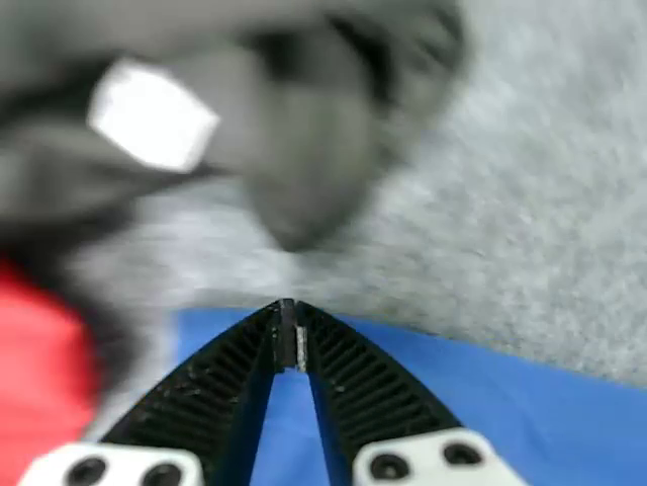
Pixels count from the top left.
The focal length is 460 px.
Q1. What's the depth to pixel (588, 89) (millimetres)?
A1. 118 mm

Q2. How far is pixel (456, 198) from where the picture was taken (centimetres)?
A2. 12.5 cm

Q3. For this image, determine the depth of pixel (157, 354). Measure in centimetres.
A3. 13.9 cm

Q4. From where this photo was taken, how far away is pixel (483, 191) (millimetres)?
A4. 124 mm

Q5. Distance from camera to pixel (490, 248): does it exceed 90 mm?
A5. yes

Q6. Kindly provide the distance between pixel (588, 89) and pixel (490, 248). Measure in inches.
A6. 1.9 in

